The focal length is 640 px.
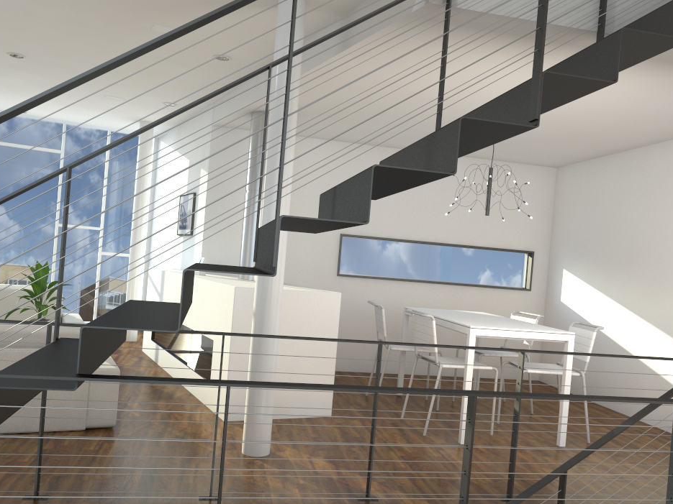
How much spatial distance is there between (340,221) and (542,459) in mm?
2571

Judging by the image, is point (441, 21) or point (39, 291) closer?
point (441, 21)

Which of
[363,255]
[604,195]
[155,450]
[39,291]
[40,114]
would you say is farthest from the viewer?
[40,114]

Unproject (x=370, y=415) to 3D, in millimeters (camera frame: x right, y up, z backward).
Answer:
(236, -1141, -4423)

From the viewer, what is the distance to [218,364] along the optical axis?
4152 mm

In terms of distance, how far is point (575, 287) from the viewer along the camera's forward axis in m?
6.00

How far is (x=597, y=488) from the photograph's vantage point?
3.21 metres

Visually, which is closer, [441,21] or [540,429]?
[441,21]

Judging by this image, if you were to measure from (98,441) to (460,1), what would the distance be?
2819 millimetres

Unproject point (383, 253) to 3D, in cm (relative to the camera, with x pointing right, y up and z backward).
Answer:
(46, -1, -629)

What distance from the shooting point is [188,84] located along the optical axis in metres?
5.30

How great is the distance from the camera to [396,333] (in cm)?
623

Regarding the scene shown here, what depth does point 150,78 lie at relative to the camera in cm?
521

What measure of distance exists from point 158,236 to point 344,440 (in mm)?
4614

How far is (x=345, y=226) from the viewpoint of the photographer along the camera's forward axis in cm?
199

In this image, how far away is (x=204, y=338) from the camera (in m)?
4.51

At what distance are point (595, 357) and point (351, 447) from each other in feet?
9.73

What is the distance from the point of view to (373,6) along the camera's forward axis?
10.6 feet

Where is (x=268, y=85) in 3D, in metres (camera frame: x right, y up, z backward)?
(-0.27, 0.67, -2.61)

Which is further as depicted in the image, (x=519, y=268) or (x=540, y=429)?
(x=519, y=268)

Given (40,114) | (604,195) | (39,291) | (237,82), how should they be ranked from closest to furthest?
(237,82) < (39,291) < (604,195) < (40,114)

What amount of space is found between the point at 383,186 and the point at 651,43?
38.1 inches

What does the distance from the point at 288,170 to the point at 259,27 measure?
1.05 metres
